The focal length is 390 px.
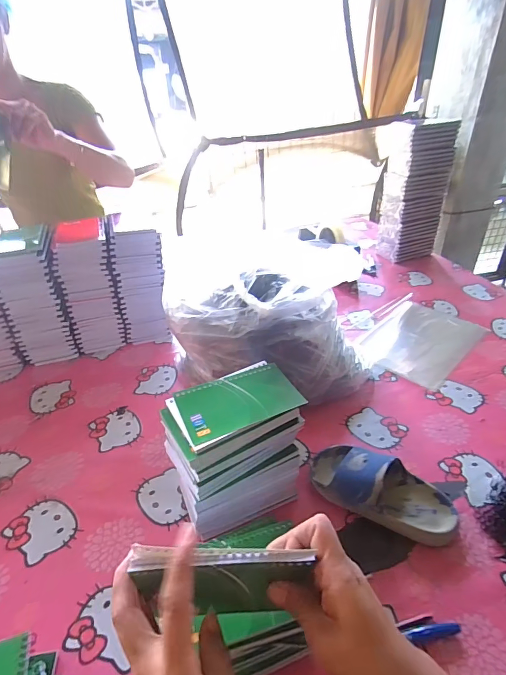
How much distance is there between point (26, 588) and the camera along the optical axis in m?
0.432

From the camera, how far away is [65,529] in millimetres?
483

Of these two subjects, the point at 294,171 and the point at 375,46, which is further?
the point at 375,46

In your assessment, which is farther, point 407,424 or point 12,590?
point 407,424

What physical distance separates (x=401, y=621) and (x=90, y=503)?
385 mm

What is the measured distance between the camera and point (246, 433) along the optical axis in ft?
1.322

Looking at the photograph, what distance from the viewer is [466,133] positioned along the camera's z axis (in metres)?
1.726

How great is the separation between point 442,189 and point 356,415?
2.373 ft

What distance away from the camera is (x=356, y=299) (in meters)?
0.933

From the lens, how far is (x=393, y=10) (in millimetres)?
1993

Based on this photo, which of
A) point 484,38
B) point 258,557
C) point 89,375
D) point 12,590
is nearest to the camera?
point 258,557

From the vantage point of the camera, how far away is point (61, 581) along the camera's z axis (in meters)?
0.435

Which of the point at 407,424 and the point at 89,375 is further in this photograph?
the point at 89,375

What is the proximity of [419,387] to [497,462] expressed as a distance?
16.9cm

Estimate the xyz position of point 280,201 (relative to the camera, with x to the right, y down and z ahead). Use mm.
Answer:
(134, -668, 1913)

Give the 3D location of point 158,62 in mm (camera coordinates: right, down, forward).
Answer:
(-343, -995, 1413)

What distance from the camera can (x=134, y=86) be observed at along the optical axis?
1.423 meters

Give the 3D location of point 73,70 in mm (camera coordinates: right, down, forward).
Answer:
(-613, -909, 1331)

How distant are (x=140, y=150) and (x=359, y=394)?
1354 millimetres

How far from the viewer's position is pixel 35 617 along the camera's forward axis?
1.335 ft

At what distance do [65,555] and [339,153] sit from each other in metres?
1.956

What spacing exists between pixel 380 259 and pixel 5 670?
1.105m

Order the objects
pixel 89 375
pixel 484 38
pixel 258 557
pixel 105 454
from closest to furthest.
pixel 258 557 < pixel 105 454 < pixel 89 375 < pixel 484 38
